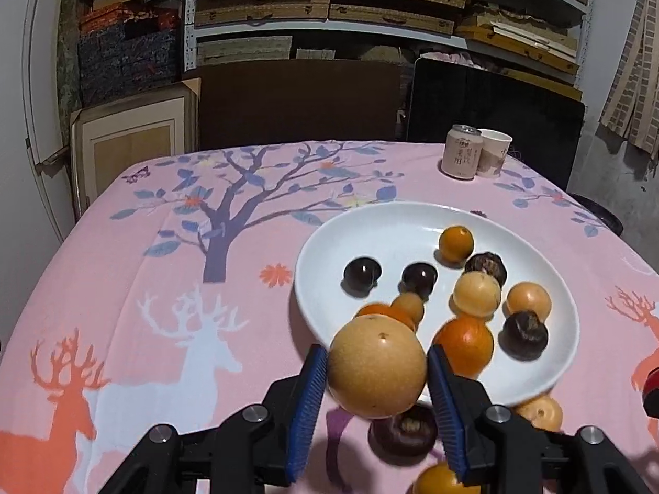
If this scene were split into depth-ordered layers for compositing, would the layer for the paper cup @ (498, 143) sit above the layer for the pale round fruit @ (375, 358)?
no
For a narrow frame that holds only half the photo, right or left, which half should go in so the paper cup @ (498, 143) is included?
right
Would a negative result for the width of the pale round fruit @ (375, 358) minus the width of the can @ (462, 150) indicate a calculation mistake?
no
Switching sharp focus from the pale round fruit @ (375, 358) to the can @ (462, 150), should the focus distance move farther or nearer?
farther
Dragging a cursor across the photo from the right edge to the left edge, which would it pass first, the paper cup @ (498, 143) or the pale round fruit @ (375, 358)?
the paper cup
